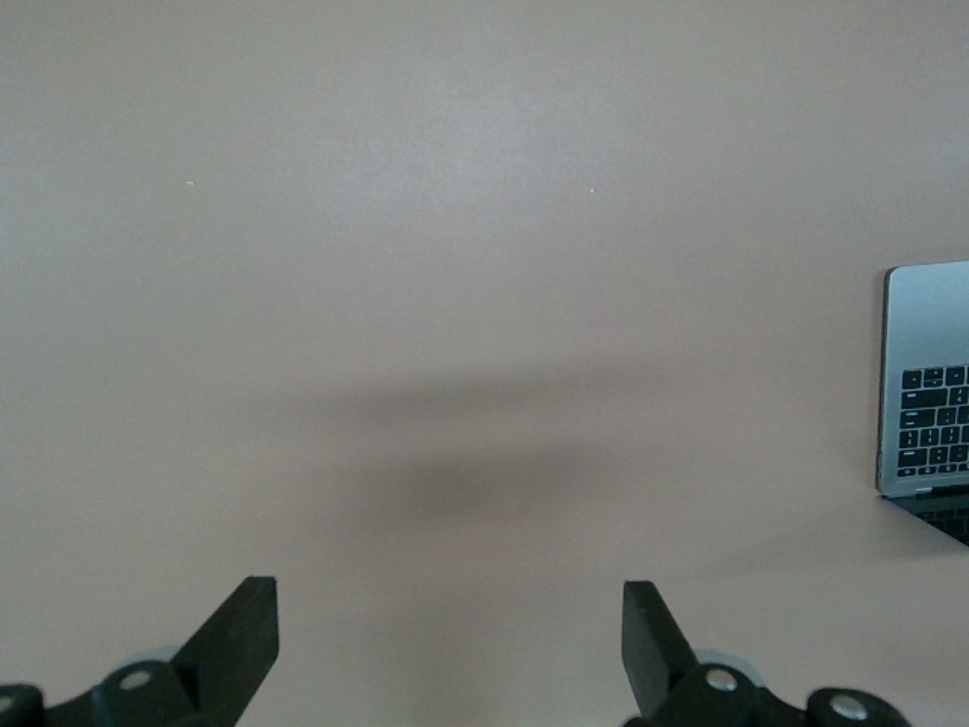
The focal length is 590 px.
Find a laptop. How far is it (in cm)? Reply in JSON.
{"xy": [924, 432], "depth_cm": 52.6}
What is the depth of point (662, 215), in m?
0.49
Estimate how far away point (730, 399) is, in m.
0.52
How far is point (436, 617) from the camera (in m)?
0.56
